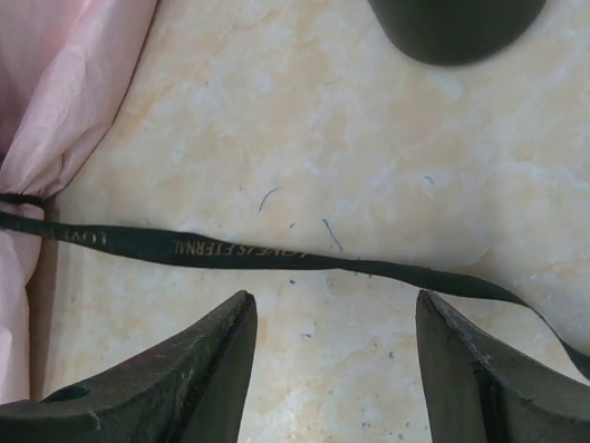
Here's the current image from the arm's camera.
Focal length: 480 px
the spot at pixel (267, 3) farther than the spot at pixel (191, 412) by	266 mm.
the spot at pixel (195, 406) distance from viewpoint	89 mm.
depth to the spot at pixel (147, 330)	352 mm.
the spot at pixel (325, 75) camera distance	317 mm.
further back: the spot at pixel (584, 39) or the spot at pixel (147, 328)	The spot at pixel (147, 328).
